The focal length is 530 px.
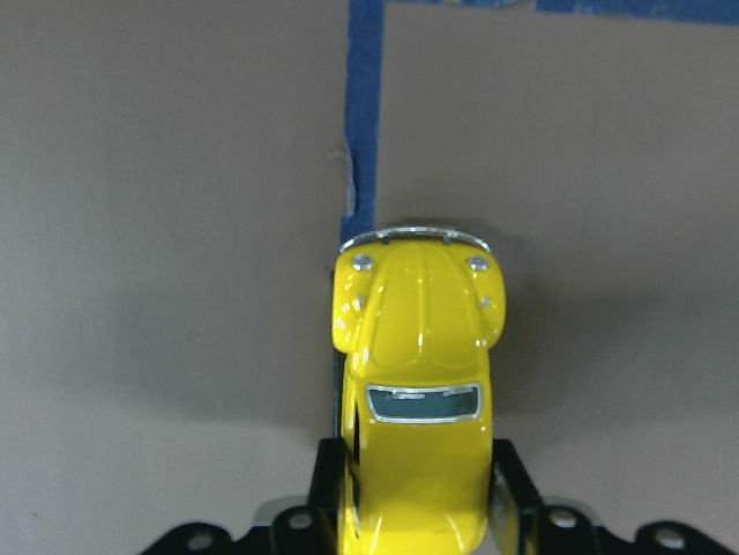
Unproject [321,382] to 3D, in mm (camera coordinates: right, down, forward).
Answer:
(-16, 33, 165)

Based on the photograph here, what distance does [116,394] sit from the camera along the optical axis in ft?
0.533

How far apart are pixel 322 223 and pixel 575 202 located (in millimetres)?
74

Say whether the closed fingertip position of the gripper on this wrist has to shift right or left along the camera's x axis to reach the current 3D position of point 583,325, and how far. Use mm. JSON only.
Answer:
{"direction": "right", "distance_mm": 53}

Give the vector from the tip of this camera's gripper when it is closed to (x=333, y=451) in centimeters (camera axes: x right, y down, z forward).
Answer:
(-2.3, -1.1, -1.4)

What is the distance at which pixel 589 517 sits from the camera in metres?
0.114

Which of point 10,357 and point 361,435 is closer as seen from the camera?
point 361,435

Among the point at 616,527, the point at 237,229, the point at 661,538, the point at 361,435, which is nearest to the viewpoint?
the point at 661,538

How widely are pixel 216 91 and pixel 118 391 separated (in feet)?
0.307

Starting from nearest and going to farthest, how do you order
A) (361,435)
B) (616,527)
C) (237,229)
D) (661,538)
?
(661,538)
(361,435)
(237,229)
(616,527)

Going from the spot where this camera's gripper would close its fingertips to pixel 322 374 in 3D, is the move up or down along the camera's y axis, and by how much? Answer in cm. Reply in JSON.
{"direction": "up", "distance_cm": 2.9}

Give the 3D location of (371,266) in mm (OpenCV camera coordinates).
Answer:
(-1, -3, 139)

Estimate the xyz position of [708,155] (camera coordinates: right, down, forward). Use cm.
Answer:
(9.8, -3.5, 15.6)

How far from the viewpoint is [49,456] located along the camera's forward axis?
16.6cm

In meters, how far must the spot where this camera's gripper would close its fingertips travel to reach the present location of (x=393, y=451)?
0.034

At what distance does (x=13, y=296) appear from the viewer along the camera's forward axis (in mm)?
155

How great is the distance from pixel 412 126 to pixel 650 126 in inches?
2.70

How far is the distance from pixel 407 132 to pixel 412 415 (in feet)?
0.253

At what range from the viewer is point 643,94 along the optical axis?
0.496 ft

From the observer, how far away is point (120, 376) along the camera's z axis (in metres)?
0.161

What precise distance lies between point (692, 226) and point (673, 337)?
35 mm

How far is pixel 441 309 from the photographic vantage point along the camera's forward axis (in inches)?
5.30

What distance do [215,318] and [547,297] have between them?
0.329ft

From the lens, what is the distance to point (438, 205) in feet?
0.508

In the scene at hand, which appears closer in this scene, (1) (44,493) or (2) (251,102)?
(2) (251,102)

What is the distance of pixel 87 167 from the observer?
0.487 feet

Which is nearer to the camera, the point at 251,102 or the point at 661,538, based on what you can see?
the point at 661,538
